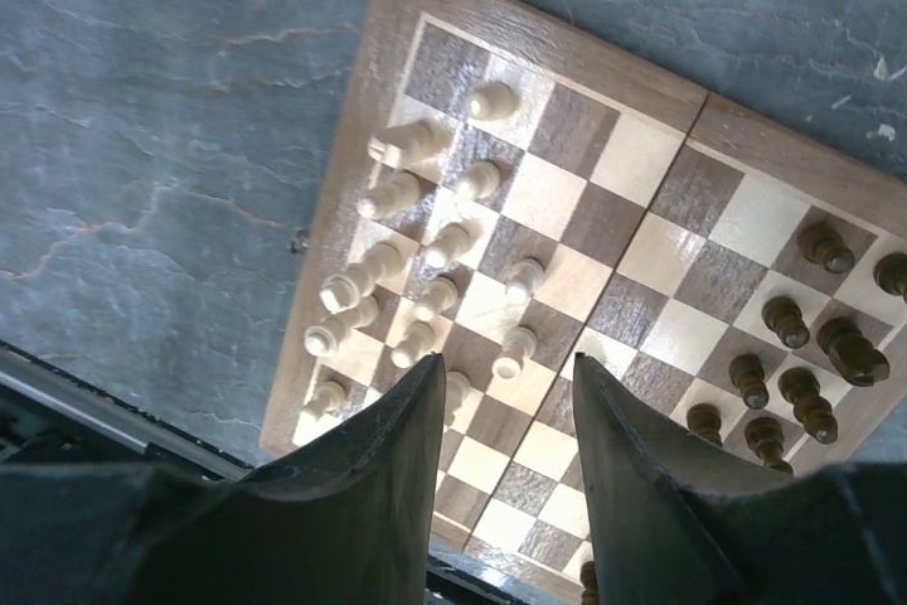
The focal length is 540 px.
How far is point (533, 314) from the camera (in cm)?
26.4
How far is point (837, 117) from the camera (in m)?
0.23
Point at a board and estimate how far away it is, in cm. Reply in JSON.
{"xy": [660, 194], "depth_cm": 23.1}
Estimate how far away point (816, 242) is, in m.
0.21
